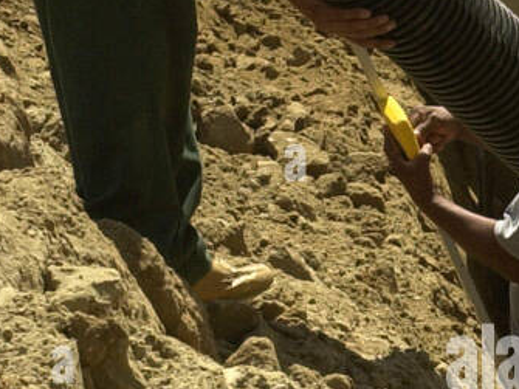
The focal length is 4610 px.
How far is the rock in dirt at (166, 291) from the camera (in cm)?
1007.0
